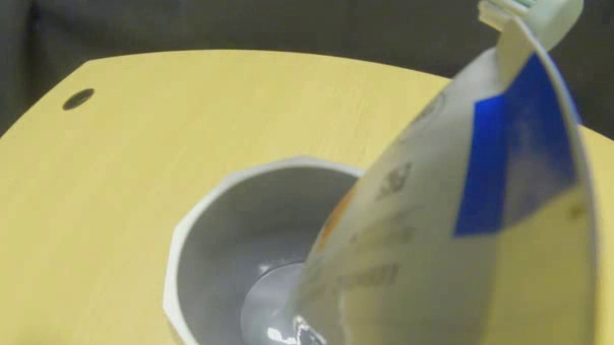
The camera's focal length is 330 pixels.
Operator: Camera distance of the spot at (58, 184) (cm)? No need to be exact.
Robot: 28
Operator: Depth comparison between the spot at (483, 46) and the spot at (174, 38): which is farther?
Robot: spot at (174, 38)
Operator: Which has the larger depth value, the spot at (59, 75) or the spot at (283, 58)?
Robot: spot at (59, 75)
Operator: What depth would a depth sensor at the camera report for the spot at (115, 93) (cm)? No need to be exact.
Robot: 40
